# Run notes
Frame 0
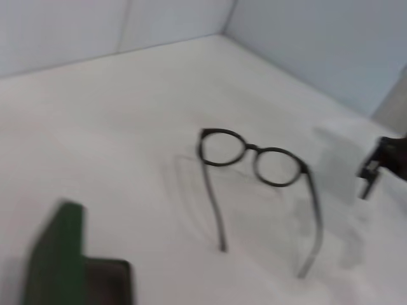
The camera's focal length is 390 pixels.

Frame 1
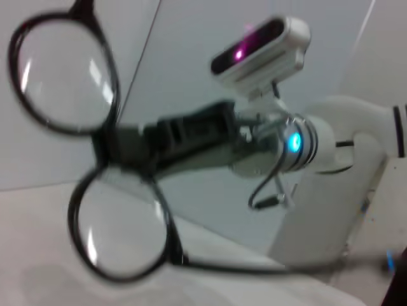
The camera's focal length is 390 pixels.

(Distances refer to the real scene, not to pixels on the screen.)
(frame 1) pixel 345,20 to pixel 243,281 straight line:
472 mm.
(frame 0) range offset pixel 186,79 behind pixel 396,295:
231 mm.
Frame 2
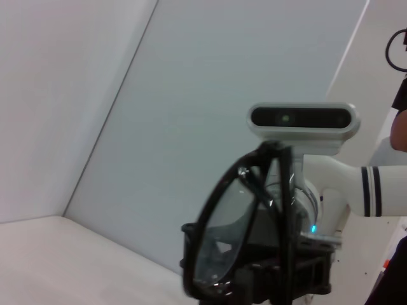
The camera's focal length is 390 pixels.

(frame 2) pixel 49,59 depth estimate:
555 mm.
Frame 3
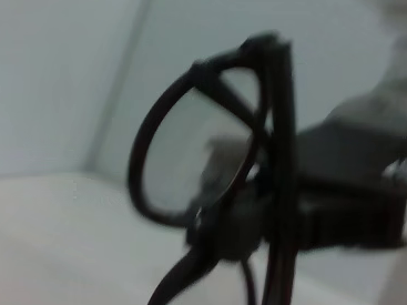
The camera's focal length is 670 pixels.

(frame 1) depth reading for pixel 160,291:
458 mm.
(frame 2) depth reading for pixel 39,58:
536 mm.
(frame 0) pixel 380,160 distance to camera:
432 mm.
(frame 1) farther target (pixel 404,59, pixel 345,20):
Pixel 404,59.
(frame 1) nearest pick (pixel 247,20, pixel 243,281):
Pixel 243,281.
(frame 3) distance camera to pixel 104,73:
845 mm.
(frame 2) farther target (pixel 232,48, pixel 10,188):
Pixel 232,48.
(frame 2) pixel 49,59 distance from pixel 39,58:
21 mm.
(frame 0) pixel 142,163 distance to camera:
444 mm.
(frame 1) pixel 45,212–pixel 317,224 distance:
1326 mm.
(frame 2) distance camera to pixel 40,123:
598 mm.
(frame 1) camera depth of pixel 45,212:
552 mm.
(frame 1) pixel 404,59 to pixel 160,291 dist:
1615 mm.
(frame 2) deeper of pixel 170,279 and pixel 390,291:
Pixel 390,291.
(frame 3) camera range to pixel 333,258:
799 mm.
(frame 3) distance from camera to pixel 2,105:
662 mm.
